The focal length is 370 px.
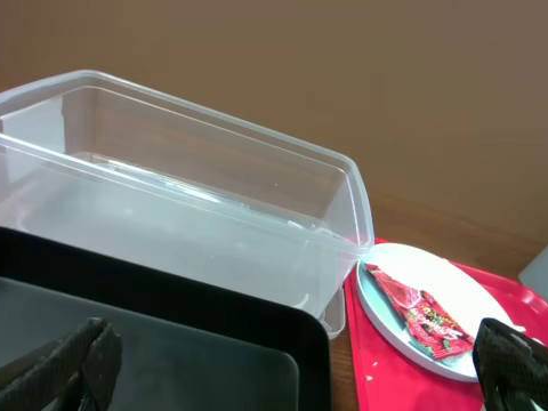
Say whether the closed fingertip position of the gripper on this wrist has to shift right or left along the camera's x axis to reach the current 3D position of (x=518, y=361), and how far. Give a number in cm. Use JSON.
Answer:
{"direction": "right", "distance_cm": 4.5}

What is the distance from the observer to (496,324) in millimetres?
83

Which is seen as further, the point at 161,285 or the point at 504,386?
the point at 161,285

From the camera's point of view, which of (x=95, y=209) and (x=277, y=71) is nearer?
(x=95, y=209)

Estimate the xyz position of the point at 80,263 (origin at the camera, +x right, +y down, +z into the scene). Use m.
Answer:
(-0.140, 0.042, 0.276)

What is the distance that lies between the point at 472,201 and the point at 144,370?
0.607m

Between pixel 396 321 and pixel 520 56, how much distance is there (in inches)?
17.67

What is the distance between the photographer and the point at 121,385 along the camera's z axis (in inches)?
9.48

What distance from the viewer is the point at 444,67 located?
1.759 ft

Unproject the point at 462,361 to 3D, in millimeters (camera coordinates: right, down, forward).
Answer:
(173, 143, 326)

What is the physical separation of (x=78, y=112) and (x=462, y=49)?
0.514 m

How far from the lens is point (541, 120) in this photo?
0.568 meters

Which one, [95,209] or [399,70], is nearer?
[95,209]

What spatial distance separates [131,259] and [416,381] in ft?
0.864

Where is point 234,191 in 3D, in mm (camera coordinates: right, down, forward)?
(-47, -17, 456)

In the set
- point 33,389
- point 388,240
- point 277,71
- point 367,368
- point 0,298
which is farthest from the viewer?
point 277,71

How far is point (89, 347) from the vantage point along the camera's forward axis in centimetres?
8.5

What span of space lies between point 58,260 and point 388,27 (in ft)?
1.617

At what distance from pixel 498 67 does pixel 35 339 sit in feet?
2.099

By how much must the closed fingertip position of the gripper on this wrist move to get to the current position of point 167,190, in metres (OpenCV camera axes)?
(-0.078, -0.045, 0.164)

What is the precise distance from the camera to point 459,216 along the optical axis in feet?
2.177

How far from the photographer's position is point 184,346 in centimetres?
27.7

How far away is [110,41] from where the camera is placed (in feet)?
1.783

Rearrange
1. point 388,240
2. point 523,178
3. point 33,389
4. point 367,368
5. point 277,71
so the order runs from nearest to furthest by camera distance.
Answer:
1. point 33,389
2. point 367,368
3. point 388,240
4. point 277,71
5. point 523,178

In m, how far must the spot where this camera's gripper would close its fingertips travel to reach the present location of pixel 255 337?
0.214

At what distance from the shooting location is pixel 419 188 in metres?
0.639

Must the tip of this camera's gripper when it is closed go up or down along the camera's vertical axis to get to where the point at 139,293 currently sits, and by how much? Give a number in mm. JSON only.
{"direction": "down", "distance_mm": 33}
